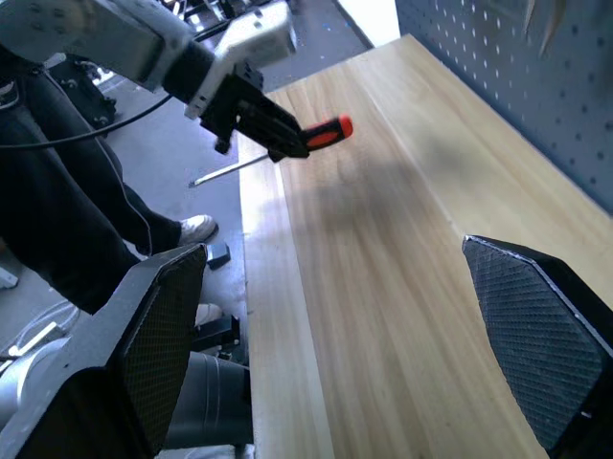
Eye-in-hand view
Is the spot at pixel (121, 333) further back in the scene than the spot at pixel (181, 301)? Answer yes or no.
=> No.
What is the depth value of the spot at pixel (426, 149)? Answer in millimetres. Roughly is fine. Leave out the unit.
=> 377
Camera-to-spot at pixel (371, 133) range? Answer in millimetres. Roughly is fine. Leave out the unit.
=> 427
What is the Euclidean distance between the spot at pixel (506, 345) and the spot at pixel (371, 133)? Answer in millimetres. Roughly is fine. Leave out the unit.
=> 371
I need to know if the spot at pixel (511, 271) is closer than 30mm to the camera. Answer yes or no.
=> No.
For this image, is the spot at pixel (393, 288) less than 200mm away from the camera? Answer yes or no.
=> No.
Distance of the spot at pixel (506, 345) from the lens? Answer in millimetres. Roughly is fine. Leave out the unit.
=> 84
